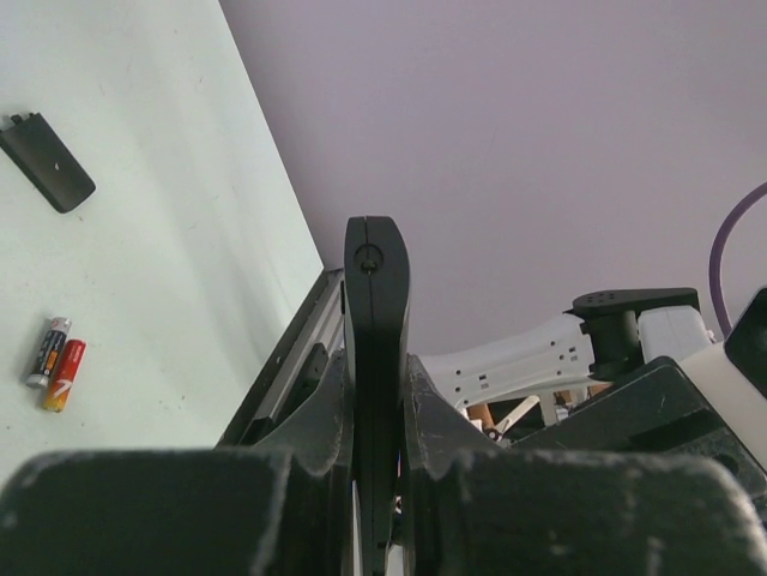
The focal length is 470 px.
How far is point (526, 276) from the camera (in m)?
0.775
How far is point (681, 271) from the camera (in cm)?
73.7
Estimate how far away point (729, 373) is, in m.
0.182
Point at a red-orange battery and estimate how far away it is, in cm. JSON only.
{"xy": [60, 389], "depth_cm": 26.7}
